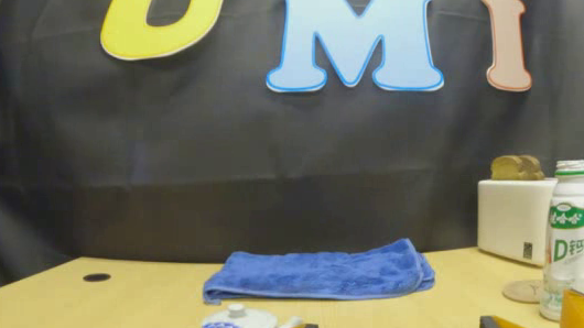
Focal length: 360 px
<question>Depth estimate for the folded blue towel at 322,271, please. Use a full sentence.</question>
<answer>The range from the camera to the folded blue towel at 322,271 is 54.8 cm.</answer>
<question>I want to know how far the round brown coaster at 522,291 is from the camera. Use a full sentence.</question>
<answer>From the viewpoint of this photo, the round brown coaster at 522,291 is 40.0 cm away.</answer>
<question>please estimate depth for the bottle at 570,238
Use a full sentence.</question>
<answer>The distance between the lens and the bottle at 570,238 is 26.2 cm.</answer>
<question>Tell me if point 270,148 is nearer to the camera than 50 cm.</question>
<answer>no</answer>
<question>How far does the camera sit from point 199,292? Tell me briefly.</question>
<answer>By my estimate, point 199,292 is 55.1 cm from the camera.</answer>
